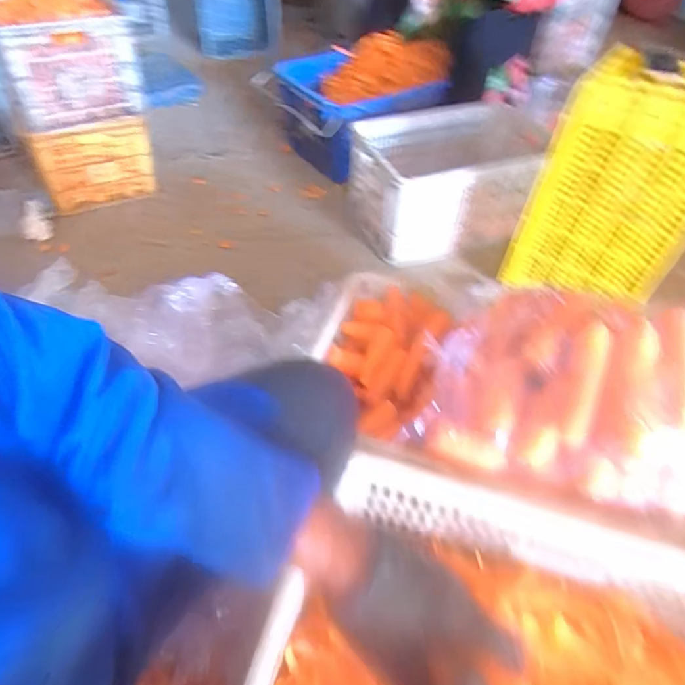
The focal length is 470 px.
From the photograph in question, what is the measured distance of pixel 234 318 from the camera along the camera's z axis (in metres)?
1.008

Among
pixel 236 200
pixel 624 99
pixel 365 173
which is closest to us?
pixel 624 99

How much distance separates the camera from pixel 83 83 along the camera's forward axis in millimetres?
1235

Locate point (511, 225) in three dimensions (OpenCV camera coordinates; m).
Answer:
(0.450, -0.319, 1.291)

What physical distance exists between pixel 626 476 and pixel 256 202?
1.325 m

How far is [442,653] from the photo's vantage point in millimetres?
314

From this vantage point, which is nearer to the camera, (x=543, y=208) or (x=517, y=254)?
(x=543, y=208)

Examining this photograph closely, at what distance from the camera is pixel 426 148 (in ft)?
4.803

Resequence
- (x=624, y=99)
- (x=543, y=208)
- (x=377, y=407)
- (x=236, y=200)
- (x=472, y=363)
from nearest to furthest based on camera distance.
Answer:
(x=472, y=363), (x=377, y=407), (x=624, y=99), (x=543, y=208), (x=236, y=200)

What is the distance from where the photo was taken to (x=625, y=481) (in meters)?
0.585

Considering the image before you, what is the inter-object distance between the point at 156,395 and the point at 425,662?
0.255m

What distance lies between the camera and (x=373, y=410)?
0.817 m

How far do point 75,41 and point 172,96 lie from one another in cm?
81.3

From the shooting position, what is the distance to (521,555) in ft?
2.047

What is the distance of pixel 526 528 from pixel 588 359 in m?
0.218

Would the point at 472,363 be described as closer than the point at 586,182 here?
Yes

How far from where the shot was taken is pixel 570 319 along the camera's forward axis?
654 mm

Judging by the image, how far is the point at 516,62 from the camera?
174.2 cm

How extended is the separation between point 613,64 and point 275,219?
0.966 m

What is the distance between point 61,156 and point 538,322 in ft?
4.614

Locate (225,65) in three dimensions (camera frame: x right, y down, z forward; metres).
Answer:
(-0.581, -1.361, 2.196)

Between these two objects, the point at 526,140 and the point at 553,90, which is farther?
the point at 553,90

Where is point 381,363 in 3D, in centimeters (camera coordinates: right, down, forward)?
(6.9, 3.7, 89.1)
